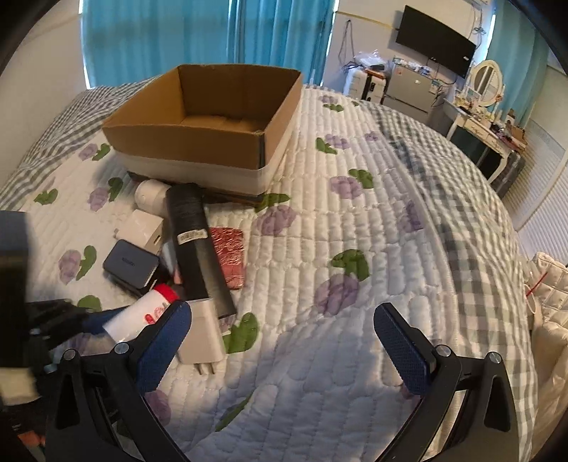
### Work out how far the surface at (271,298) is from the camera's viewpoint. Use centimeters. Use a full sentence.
Along the camera's viewing axis, the surface at (271,298) is 19.7 cm out.

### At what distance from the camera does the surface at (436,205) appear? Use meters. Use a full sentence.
The camera sees the surface at (436,205) at a depth of 0.190 m.

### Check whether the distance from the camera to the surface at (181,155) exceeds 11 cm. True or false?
true

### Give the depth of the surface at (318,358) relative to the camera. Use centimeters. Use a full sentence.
Along the camera's viewing axis, the surface at (318,358) is 12.2 cm out.

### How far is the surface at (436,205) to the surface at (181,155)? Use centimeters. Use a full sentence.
The segment joining the surface at (436,205) and the surface at (181,155) has a length of 26.9 cm.

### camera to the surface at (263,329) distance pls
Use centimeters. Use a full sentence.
The estimated depth of the surface at (263,329) from the camera is 18.0 cm.

